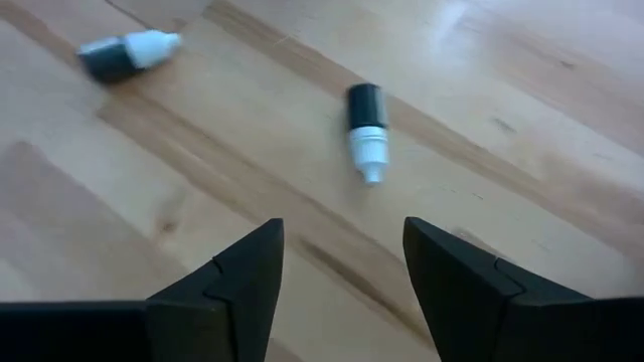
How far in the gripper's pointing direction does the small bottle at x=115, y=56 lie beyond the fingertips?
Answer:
0.078 m
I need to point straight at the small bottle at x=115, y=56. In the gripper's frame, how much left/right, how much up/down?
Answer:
left: 0.113 m and up: 0.057 m
